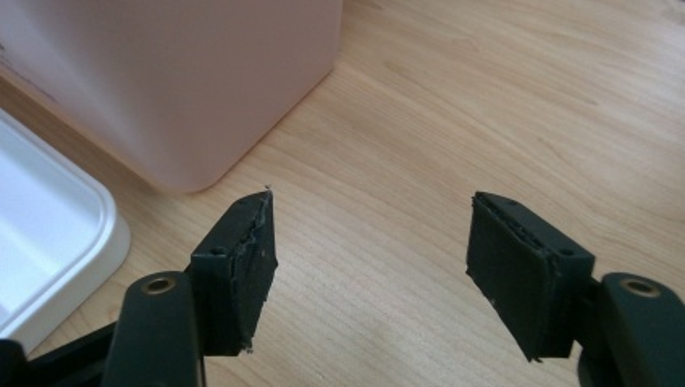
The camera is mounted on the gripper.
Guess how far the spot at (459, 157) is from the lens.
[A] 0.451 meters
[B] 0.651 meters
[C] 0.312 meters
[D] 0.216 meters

[D]

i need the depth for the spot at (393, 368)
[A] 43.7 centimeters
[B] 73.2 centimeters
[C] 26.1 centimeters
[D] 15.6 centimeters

[D]

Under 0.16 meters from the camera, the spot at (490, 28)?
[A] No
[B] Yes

[A]

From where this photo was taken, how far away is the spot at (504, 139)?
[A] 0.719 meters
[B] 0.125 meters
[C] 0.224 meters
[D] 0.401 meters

[C]

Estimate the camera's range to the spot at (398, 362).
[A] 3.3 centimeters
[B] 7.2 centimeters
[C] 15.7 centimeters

[C]

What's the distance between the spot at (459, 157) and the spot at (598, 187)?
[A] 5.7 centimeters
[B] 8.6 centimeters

[B]

